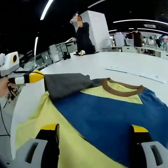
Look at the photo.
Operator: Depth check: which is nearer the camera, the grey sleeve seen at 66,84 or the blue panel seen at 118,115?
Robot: The blue panel
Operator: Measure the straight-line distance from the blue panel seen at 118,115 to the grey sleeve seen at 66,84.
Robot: Around 0.172m
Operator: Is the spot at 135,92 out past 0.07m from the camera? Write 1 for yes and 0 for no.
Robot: 1
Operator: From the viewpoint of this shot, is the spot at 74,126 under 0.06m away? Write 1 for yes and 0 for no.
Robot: 0
